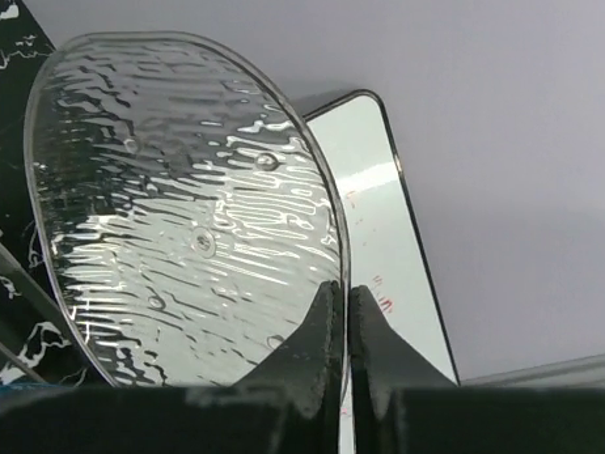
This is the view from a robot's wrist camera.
How much distance lies between pixel 106,152 and pixel 375,33, point to point? (in centimetres) Just the number. Answer: 32.1
How much distance lies between pixel 596,158 and pixel 396,209, point to point? (in centimetres) Just the number. Answer: 20.1
How much distance lies between pixel 570,423 and pixel 76,11, point to point? (in centimetres) Just the number. Answer: 52.1
What distance separates pixel 570,423 from the camera? (in centimetres) Just the number. Answer: 3.0
whats closer to the camera pixel 396,209 or pixel 375,33 Answer: pixel 375,33
how much further is pixel 596,158 than pixel 106,152 from the cam
(in centimetres) Just the number. Answer: 29.8
Pick the nearer of pixel 76,11 and pixel 207,237. Answer: pixel 207,237
